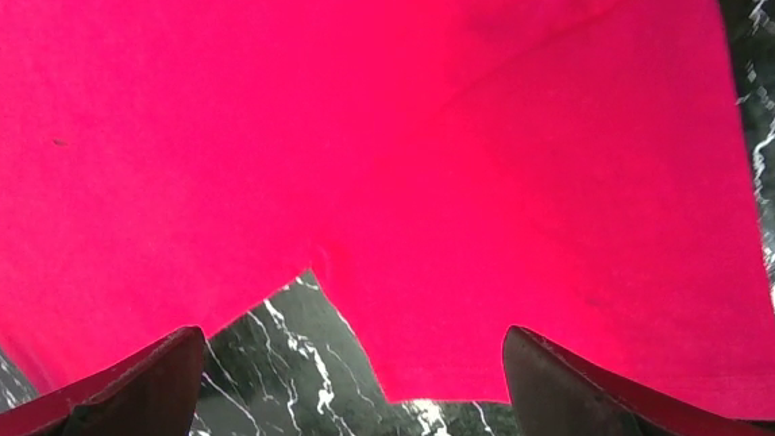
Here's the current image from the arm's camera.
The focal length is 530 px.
(1) State the distance between the gripper fingertips and the red cloth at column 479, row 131. Answer in metres.
Solution: 0.123 m
